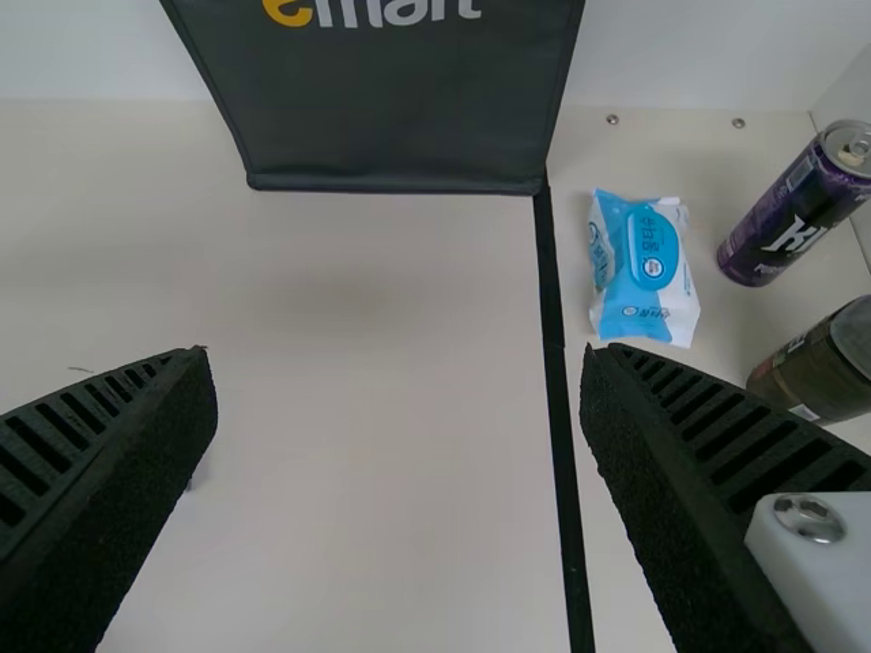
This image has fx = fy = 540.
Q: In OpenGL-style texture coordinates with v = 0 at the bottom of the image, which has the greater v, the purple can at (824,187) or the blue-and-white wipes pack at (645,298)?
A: the purple can
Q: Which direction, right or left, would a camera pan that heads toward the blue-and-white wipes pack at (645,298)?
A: right
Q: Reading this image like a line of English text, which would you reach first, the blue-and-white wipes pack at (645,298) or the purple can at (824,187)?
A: the blue-and-white wipes pack
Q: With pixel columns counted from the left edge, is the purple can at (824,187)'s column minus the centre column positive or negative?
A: positive
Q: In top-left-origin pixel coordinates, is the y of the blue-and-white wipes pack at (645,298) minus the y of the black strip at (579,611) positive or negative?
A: negative
